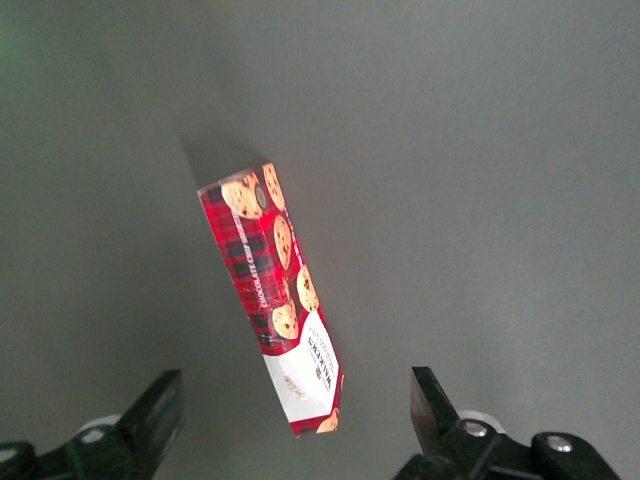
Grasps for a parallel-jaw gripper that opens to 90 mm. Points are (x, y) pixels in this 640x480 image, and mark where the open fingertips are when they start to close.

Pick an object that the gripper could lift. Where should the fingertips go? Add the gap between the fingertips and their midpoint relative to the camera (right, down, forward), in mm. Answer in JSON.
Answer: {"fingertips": [[240, 341], [320, 289]], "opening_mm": 88, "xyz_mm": [-38, 61, 333]}

